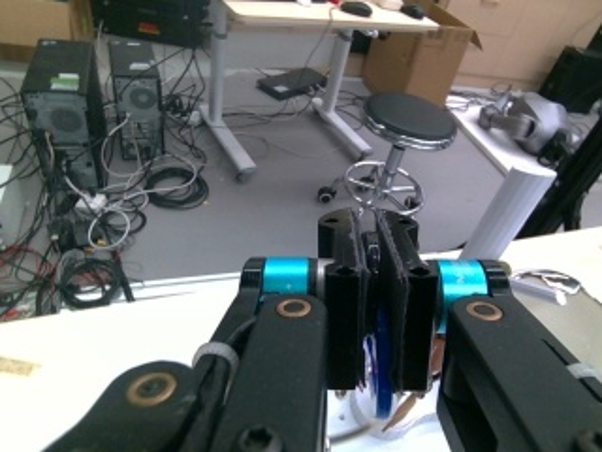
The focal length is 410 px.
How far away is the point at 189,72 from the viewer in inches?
84.02

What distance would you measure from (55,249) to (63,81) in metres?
0.498

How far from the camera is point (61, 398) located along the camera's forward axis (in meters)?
0.331

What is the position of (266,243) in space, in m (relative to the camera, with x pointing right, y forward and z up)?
(-0.117, 1.417, -0.062)

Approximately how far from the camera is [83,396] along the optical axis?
336 mm

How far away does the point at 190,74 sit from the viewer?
2.122 meters

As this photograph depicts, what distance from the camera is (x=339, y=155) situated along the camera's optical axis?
75.40 inches

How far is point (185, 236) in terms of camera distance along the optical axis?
4.517 feet

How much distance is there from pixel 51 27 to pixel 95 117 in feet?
2.703

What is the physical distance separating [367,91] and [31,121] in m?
1.851

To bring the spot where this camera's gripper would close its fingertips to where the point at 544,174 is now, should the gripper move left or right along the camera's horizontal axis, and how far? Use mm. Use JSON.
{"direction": "right", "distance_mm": 101}

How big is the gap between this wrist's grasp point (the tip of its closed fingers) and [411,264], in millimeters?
30

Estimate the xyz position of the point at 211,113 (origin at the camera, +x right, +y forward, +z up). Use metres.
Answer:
(-0.381, 1.779, 0.481)

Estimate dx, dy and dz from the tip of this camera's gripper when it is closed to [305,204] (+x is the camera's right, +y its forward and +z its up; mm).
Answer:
(5, 1498, 92)

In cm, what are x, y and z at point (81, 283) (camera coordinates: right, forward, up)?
(-59.3, 114.2, -15.6)

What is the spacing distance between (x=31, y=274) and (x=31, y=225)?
0.703ft

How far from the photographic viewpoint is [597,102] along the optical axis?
9.849 ft

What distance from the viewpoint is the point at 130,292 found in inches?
45.28

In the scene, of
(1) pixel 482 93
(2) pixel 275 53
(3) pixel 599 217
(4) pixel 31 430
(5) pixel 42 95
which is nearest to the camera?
(4) pixel 31 430

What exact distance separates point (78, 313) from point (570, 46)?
3.394 metres

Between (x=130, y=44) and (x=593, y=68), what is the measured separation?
2.976 meters

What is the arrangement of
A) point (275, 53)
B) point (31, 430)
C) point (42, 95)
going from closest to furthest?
point (31, 430) → point (42, 95) → point (275, 53)

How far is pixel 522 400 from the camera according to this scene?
0.050m

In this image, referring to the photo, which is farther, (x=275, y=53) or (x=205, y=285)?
(x=275, y=53)

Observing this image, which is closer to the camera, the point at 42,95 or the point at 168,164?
the point at 42,95

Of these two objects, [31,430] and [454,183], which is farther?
[454,183]

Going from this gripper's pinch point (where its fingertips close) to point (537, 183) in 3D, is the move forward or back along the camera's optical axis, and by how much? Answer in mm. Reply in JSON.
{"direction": "forward", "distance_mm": 78}
